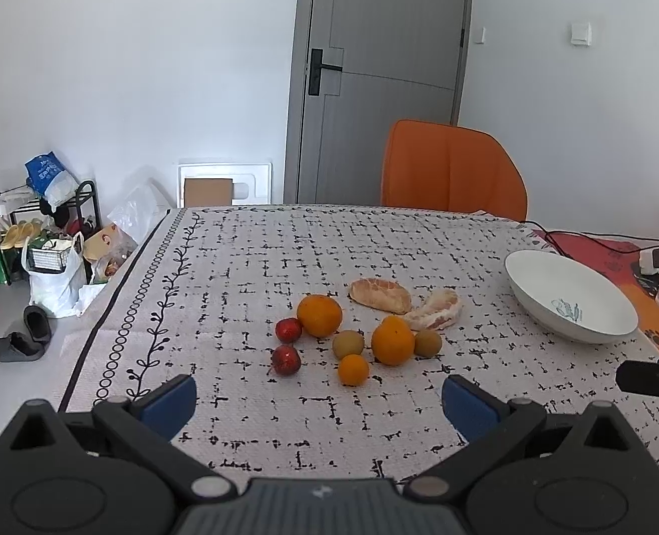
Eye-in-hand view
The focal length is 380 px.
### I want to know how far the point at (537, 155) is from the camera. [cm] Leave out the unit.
123.7

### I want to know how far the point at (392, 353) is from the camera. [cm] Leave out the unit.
30.5

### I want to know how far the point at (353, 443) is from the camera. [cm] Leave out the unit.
23.9

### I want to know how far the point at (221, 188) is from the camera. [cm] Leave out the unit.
172.9

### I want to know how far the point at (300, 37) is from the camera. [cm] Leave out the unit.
149.7

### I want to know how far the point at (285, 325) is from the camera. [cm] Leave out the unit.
32.3

